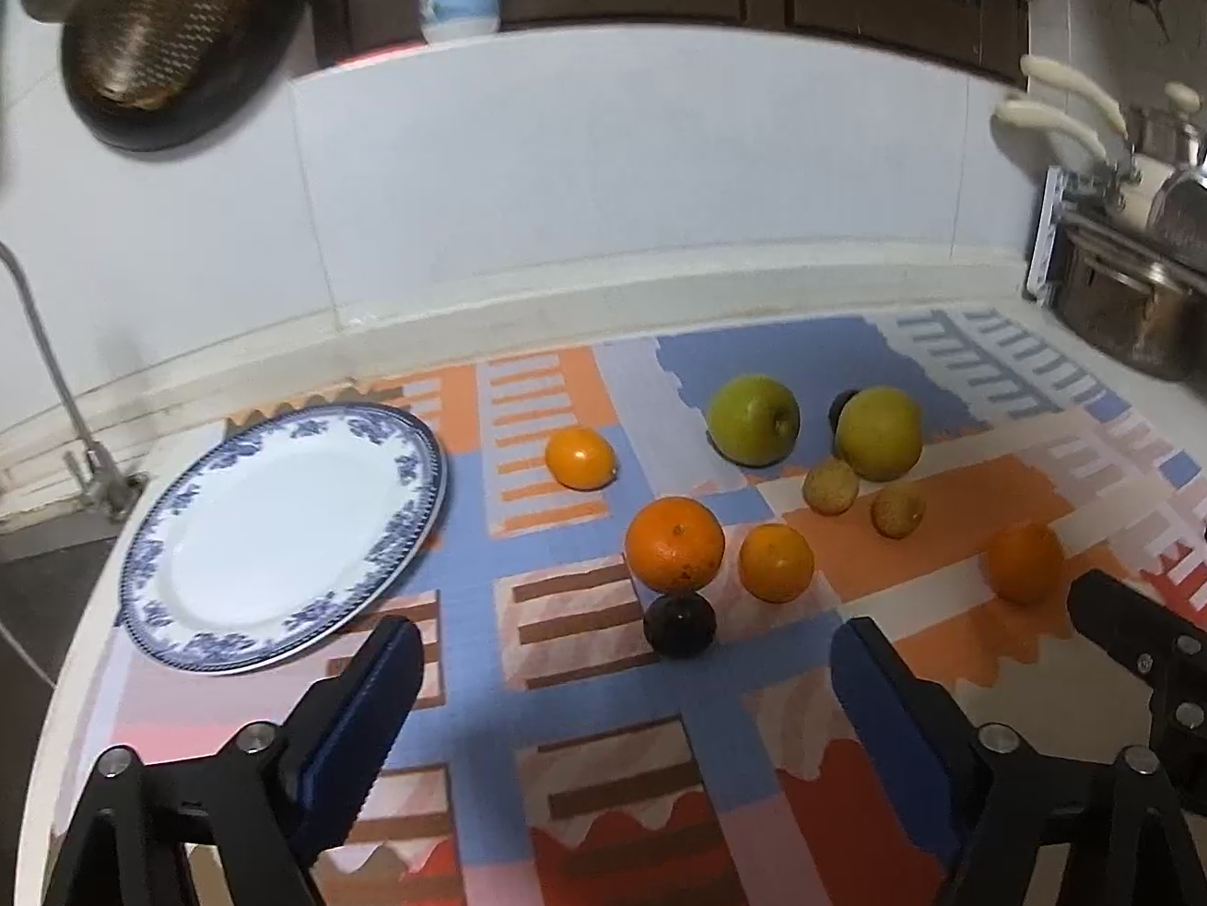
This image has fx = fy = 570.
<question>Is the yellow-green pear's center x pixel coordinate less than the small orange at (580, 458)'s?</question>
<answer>no</answer>
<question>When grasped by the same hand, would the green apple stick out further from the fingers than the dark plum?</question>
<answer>yes</answer>
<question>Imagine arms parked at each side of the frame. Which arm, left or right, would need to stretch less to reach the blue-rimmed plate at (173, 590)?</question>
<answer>left</answer>
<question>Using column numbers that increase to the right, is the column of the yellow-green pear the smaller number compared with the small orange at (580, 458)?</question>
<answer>no</answer>
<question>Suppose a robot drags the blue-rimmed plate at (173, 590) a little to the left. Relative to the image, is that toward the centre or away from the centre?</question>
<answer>away from the centre</answer>
